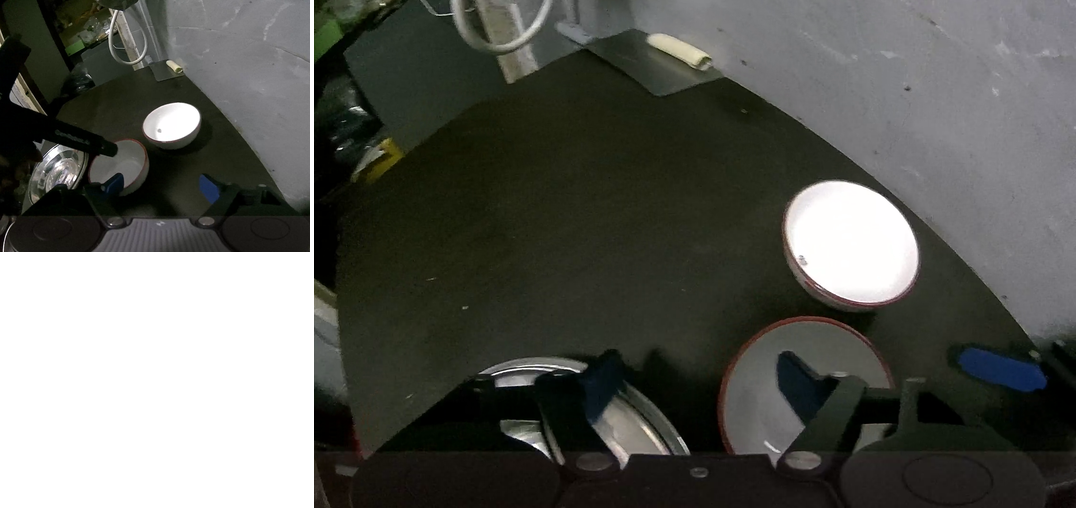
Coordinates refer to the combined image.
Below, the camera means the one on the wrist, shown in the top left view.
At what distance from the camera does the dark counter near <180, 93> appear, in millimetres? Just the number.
350
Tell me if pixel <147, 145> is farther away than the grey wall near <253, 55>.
yes
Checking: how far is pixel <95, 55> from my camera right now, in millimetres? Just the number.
1050
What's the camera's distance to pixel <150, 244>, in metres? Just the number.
0.040
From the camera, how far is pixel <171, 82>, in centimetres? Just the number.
41.0
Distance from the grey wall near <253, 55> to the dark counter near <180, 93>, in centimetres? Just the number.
22.7
